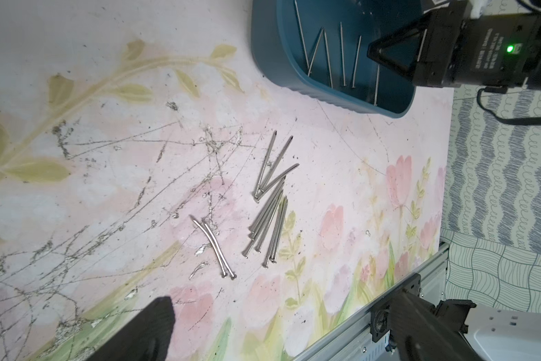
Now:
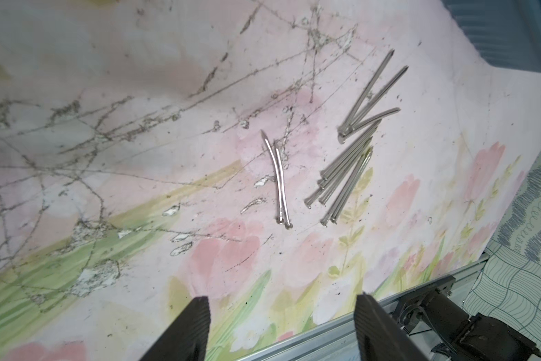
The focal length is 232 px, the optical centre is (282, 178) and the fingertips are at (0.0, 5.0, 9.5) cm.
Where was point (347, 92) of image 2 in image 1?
[250, 168]
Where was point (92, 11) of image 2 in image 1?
[54, 185]
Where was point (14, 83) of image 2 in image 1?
[7, 244]
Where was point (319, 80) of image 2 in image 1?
[224, 168]
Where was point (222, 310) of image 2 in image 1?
out of view
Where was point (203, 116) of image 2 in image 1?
[142, 220]
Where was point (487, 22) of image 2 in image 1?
[331, 100]
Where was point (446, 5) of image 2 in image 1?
[303, 94]
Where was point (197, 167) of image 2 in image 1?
[145, 256]
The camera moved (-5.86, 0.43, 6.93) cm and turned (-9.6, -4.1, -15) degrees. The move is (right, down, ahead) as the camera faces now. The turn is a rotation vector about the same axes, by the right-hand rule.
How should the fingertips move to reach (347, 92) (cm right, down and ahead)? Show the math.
Same point in image 1: (250, 168)
Lens distortion: small
Corrected for the turn = (250, 168) rotated by (9.6, 4.1, 15) degrees = (275, 123)
Shift in x = 275 - 347 = -72 px
Pixels from centre = 275 - 282 = -7 px
Depth = (focal length · move right - pixels from centre · move ahead) / shift = (232 · (-5.86) - (-7) · 6.93) / (-72) = (-1359.52 - (-48.51)) / (-72) = -1311.01 / (-72) = 18.2 cm
Right of the camera ≈ 5.1 cm
Down from the camera ≈ -6.3 cm
Offset = (right, down, depth) - fingertips = (5.1, -6.3, 18.2) - (0.0, 5.0, 9.5) = (5.1, -11.3, 8.7) cm
Between the fingers? no
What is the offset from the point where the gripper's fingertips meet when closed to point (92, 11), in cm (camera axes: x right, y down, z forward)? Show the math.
Same point in image 1: (54, 185)
Lens distortion: small, but non-square pixels can throw off triangulation
Depth ≈ 9.8 cm
Right of the camera ≈ -8.0 cm
Down from the camera ≈ -6.6 cm
Offset = (right, down, depth) - fingertips = (-8.0, -6.6, 9.8) - (0.0, 5.0, 9.5) = (-8.0, -11.6, 0.3) cm
Between the fingers? no
